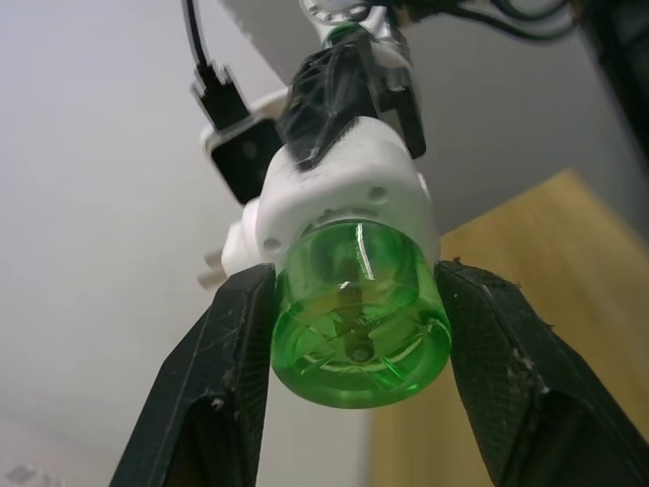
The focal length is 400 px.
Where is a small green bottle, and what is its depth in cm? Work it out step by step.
Location: (361, 339)
Opposite edges: (361, 220), (361, 407)
Apparent size = 407 − 220 = 187 px
True size ≈ 4.6 cm
Depth = focal length × true size / apparent size = 400 × 4.6 / 187 = 9.8 cm
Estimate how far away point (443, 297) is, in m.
0.096
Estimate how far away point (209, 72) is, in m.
0.196
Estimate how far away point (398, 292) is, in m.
0.086
